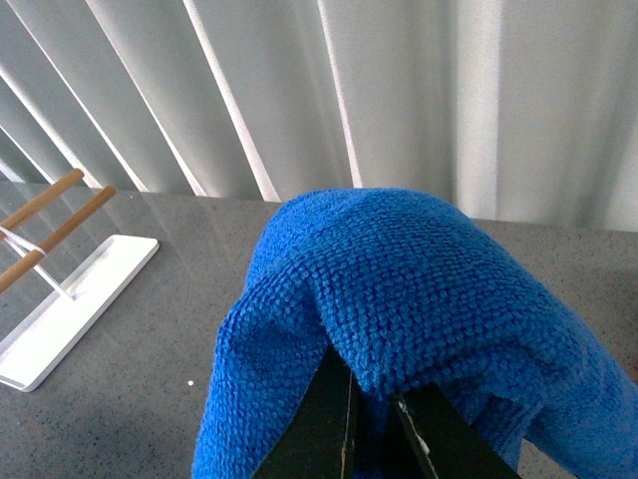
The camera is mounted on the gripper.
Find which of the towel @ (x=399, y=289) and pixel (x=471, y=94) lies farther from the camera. Pixel (x=471, y=94).
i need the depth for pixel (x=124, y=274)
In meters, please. 0.568 m.
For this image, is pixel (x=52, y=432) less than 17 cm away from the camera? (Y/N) N.
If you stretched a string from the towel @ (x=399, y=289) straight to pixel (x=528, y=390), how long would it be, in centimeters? 3.2 cm.
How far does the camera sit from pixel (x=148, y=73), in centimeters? 53.7 cm.
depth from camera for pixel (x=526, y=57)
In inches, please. 13.5 in.
